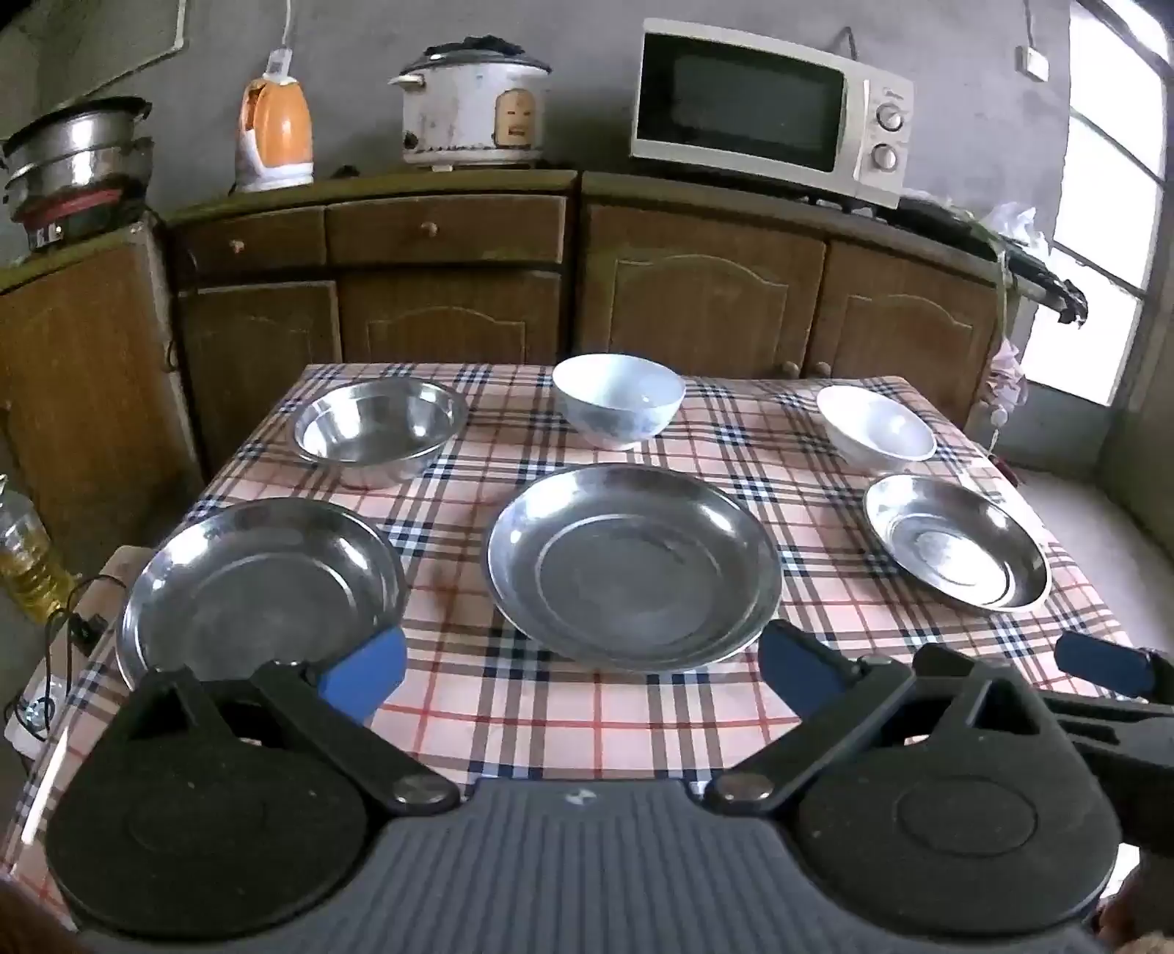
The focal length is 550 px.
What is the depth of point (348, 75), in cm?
91.1
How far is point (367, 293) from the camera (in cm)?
78.5
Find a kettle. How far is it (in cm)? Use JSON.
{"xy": [275, 140], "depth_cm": 71.2}
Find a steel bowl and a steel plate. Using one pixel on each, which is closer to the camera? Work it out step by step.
Steel bowl: pixel (381, 432), depth ≈ 50.3 cm
Steel plate: pixel (629, 568), depth ≈ 40.4 cm
Depths: 40.4 < 50.3
Closer to the camera: steel plate
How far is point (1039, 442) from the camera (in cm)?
155.0
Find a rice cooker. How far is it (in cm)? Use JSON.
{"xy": [475, 97], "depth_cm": 71.9}
